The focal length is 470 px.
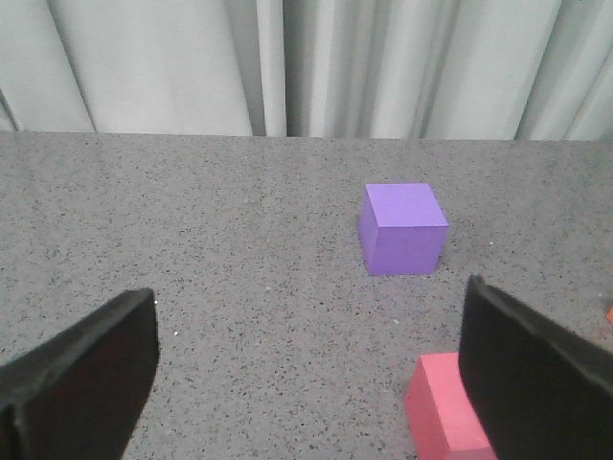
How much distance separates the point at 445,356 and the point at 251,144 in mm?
380

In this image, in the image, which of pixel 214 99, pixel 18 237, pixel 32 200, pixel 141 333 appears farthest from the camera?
pixel 214 99

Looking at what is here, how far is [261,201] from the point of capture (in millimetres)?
507

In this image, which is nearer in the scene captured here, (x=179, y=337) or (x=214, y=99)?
(x=179, y=337)

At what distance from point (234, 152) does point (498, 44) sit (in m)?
0.340

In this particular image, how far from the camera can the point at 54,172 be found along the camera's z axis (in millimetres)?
529

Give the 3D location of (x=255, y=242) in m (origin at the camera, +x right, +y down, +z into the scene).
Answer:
(-0.051, 0.033, 0.457)

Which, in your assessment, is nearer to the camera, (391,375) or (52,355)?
(52,355)

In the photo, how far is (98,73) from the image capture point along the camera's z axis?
558mm

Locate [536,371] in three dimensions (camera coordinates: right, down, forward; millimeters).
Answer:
(39, 27, 80)

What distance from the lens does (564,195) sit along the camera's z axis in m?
0.539

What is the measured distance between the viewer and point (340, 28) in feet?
1.782

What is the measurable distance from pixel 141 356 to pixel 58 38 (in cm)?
54.0

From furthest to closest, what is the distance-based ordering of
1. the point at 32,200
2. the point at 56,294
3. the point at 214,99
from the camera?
the point at 214,99 → the point at 32,200 → the point at 56,294

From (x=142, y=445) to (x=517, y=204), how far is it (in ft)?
1.419

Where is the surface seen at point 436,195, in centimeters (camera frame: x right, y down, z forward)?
(14.5, -1.5, 53.0)

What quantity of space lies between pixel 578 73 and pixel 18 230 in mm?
649

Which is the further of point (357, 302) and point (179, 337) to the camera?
point (357, 302)

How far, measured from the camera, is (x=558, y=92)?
598 millimetres

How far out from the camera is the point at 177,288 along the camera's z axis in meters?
0.409

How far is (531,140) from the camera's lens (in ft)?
2.080

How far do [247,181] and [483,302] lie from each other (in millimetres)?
452

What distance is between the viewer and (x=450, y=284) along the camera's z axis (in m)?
0.426
